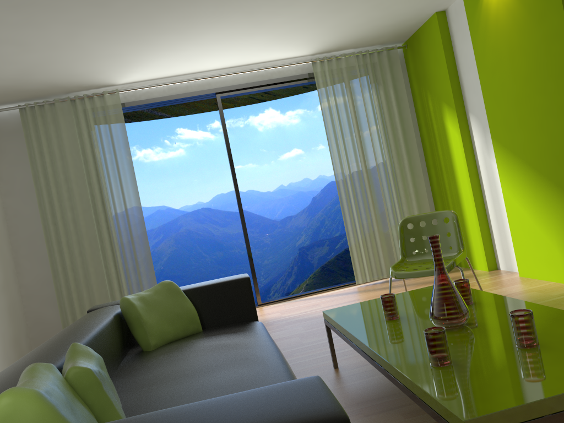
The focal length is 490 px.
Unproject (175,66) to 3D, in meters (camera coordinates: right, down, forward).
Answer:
(-1.07, -1.46, 4.94)

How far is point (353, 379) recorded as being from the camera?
2.67 meters

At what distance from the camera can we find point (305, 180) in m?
11.7

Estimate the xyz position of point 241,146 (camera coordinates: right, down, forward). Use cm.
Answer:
(-97, -156, 1167)

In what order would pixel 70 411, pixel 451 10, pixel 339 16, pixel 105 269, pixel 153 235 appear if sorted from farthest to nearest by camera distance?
pixel 153 235
pixel 105 269
pixel 451 10
pixel 339 16
pixel 70 411

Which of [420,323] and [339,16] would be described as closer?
[420,323]

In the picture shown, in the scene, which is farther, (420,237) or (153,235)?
(153,235)

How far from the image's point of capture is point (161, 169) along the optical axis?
11.3 meters

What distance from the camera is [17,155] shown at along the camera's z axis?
513 centimetres

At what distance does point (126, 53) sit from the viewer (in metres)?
4.33

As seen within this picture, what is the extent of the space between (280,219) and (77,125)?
699cm

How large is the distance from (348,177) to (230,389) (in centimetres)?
392

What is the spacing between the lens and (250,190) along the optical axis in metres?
11.7

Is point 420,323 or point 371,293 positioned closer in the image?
point 420,323

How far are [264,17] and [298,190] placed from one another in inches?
300

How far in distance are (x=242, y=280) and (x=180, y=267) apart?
8481 millimetres

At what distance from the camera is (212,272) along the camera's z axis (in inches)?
450

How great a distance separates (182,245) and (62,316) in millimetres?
6275

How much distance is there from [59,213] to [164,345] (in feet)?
9.69

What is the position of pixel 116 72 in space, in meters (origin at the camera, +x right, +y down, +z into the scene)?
(-1.62, -1.35, 4.77)

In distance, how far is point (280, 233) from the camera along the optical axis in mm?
11699

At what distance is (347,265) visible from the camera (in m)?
11.6

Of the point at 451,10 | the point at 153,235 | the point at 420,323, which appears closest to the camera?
the point at 420,323
